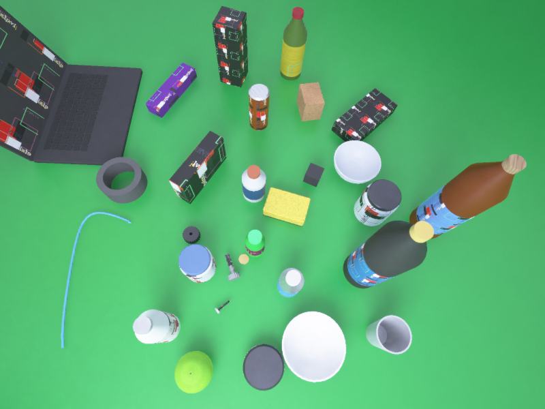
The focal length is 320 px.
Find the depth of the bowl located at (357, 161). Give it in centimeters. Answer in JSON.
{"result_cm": 87.6}
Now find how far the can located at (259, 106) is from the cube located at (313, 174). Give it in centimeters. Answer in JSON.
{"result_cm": 22.3}
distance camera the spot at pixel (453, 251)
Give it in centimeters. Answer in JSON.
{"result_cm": 79.4}
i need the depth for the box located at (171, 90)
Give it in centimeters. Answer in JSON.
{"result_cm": 90.1}
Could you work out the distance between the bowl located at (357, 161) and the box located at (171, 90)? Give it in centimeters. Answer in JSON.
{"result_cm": 56.3}
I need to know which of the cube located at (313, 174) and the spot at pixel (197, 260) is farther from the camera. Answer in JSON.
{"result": "cube located at (313, 174)"}
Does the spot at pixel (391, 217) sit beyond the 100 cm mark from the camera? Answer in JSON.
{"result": false}
